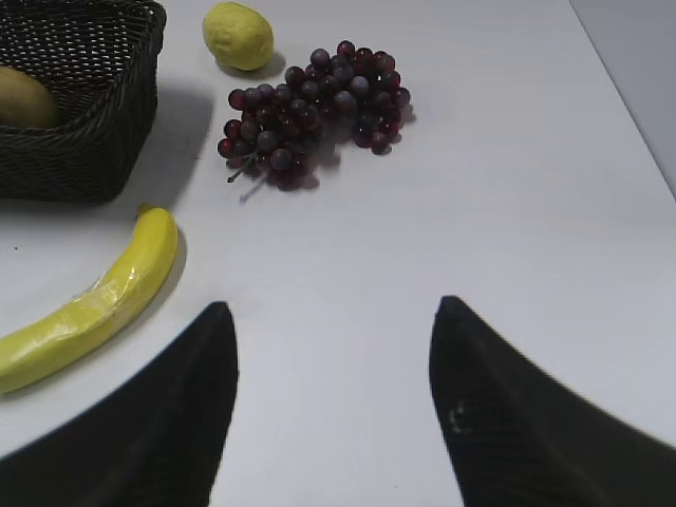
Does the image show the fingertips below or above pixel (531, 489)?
above
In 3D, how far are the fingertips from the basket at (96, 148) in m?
approximately 0.320m
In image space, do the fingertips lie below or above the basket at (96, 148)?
below
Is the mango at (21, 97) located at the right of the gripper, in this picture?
no
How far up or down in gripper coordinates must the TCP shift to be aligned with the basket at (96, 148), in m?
0.026m down
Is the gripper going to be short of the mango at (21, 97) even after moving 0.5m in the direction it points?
no
